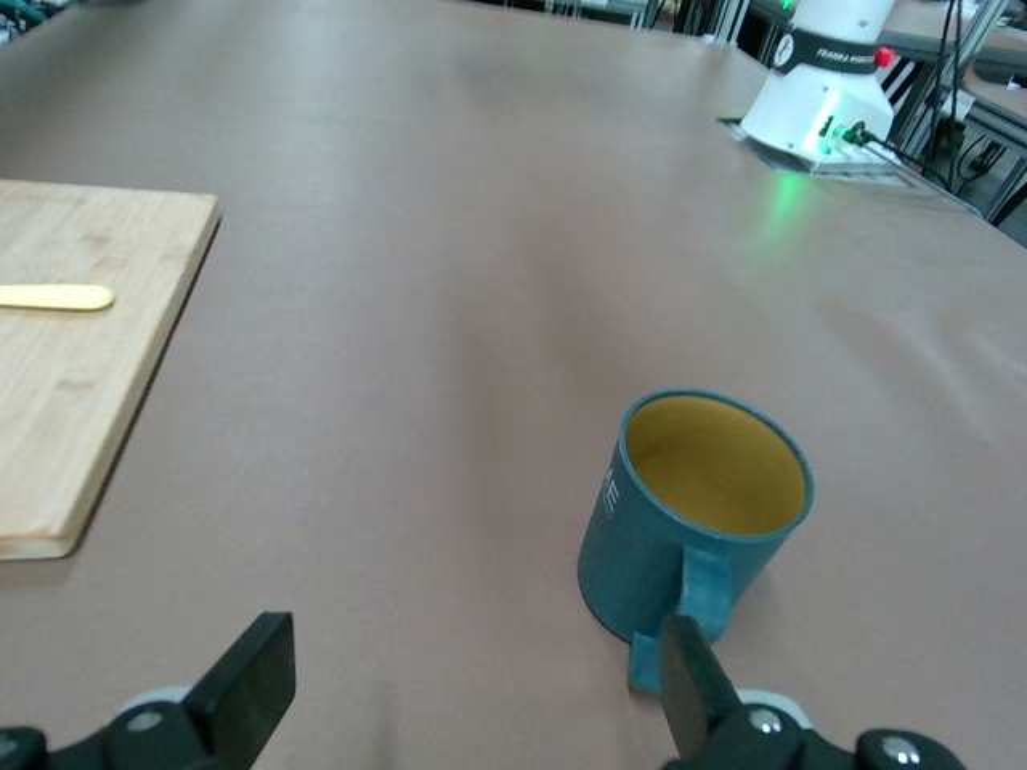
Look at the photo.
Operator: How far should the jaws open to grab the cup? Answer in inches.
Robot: 2.7
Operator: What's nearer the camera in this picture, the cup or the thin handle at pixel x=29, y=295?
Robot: cup
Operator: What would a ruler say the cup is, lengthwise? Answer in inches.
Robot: 4.7
